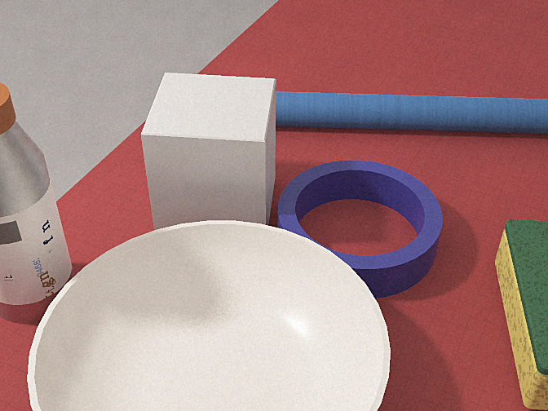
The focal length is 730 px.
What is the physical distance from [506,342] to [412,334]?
1.97 inches

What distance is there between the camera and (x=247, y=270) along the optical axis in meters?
0.399

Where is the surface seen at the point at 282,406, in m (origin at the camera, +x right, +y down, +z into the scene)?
(0.004, 0.096, 0.351)

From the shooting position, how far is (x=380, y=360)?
13.08 inches

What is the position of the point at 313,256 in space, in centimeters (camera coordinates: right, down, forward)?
(2.1, 2.7, 38.5)

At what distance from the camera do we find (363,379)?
338mm

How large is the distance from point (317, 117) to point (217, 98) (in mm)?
115

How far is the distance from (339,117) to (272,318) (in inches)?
7.19

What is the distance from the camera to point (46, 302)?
390 mm

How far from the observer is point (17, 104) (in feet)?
6.431

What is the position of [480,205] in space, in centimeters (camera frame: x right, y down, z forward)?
(13.3, 0.0, 46.9)

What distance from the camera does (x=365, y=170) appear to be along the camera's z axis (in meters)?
0.458

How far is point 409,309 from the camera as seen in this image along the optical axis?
1.321ft

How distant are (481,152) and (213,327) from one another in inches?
9.43

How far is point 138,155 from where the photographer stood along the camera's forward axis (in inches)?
19.98

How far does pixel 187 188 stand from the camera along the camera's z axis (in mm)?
417
